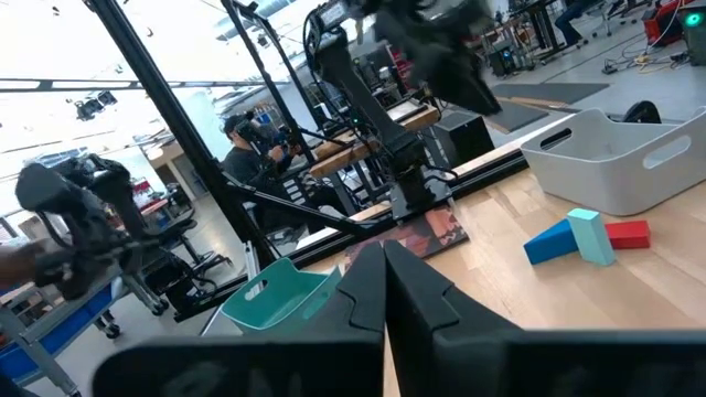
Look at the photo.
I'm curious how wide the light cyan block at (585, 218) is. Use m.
Just about 0.031 m.
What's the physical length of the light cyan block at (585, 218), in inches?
Somewhere around 2.6 in.
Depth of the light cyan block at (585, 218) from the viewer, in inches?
It's about 14.2 in away.
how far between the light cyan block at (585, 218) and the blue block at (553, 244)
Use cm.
I get 6.4 cm.
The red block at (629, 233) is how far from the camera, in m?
It's 0.378 m away.
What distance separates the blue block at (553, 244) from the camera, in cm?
Its depth is about 41.6 cm.
